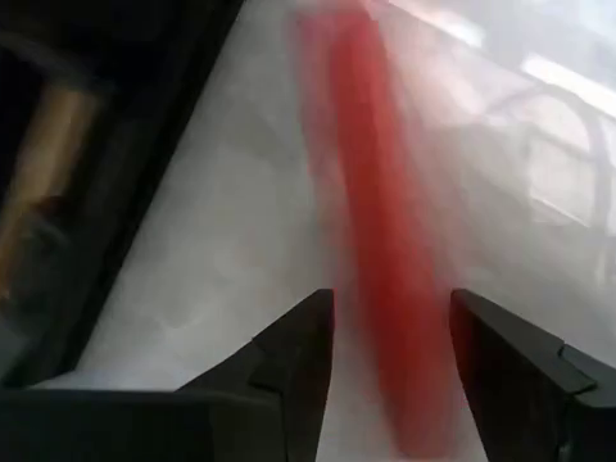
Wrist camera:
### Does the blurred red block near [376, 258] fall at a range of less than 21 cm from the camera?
Yes

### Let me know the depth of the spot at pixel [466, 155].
That's 10.2 cm.

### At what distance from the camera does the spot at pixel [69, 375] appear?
The camera is 15.6 cm from the spot at pixel [69, 375].

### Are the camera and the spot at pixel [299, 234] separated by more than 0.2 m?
No

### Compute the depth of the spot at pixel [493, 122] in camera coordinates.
Close to 9.8 cm.

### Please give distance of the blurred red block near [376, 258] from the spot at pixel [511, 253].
Roughly 3.5 cm.

